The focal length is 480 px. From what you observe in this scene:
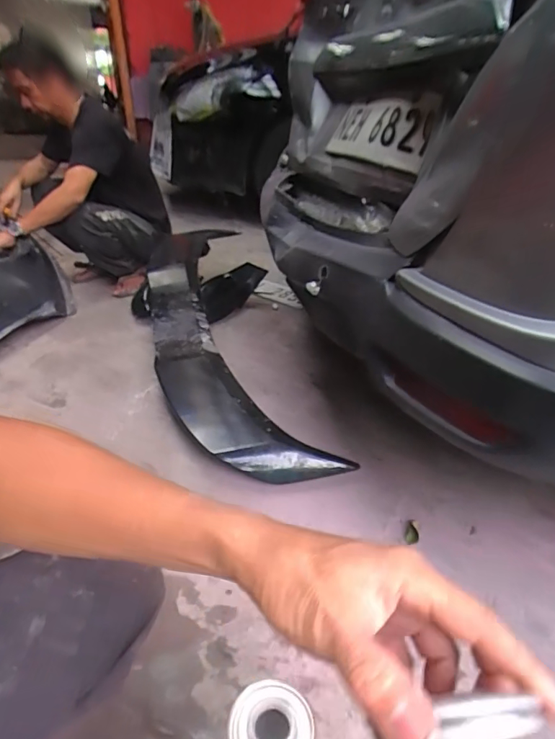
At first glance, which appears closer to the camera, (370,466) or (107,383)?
(370,466)

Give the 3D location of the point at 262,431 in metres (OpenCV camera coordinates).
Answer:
(-0.033, 0.131, 1.006)

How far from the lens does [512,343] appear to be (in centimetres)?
47.0

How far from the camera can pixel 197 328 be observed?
1370 millimetres

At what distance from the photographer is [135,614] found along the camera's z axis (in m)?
0.506

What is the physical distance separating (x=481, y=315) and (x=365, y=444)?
0.628m

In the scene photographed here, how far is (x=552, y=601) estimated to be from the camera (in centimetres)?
76.5

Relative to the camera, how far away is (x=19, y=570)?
47.4 cm

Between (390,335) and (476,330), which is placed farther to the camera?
(390,335)

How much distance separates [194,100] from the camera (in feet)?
7.658

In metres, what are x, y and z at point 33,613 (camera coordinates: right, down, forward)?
(-0.228, 0.228, 0.447)

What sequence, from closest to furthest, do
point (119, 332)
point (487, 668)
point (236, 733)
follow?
point (487, 668)
point (236, 733)
point (119, 332)

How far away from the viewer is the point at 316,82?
1205mm

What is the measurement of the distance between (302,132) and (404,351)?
0.899m

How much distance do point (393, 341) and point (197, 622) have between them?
1.743 ft

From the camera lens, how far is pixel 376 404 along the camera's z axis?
113.2 centimetres

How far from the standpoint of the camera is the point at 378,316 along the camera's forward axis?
66.5 centimetres

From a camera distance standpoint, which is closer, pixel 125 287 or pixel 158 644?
pixel 158 644

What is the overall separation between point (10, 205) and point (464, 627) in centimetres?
189.1

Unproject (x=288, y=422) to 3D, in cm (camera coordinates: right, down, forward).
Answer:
(2.7, 12.9, 116.3)

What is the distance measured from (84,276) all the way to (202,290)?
0.745 metres

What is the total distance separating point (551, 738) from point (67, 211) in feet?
5.583

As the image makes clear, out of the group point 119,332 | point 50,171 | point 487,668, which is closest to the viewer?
point 487,668
